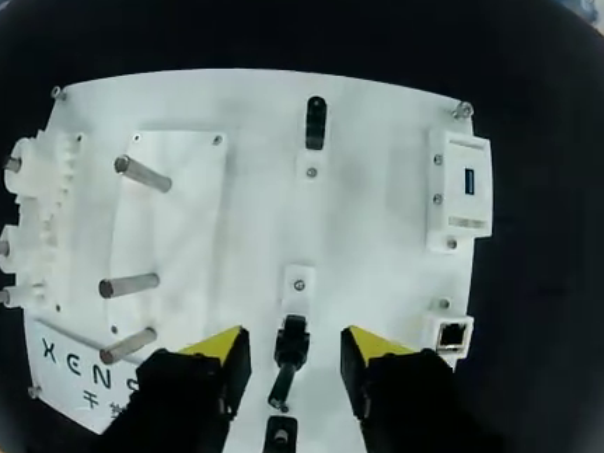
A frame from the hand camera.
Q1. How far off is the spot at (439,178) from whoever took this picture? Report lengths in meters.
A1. About 0.131 m

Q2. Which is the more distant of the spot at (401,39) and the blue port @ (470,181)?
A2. The spot at (401,39)

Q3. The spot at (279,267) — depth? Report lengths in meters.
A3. About 0.143 m

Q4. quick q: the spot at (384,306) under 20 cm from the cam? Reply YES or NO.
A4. YES

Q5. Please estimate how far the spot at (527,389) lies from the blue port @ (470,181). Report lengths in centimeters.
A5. About 15.7 cm

